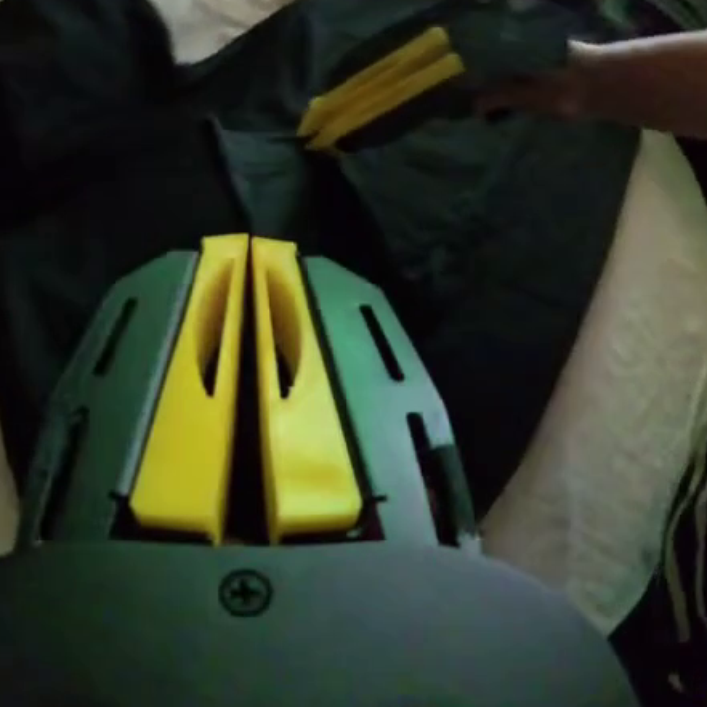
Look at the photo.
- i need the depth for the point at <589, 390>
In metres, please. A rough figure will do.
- 0.40 meters
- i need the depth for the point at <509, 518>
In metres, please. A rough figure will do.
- 0.35 meters
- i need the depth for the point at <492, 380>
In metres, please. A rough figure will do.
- 0.35 meters
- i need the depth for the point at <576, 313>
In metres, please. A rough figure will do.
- 0.40 meters
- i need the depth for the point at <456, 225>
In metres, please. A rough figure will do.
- 0.40 meters
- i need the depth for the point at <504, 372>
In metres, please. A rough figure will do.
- 0.36 meters
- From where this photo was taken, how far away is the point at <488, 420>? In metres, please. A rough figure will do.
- 0.34 meters
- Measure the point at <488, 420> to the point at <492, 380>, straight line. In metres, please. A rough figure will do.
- 0.03 meters
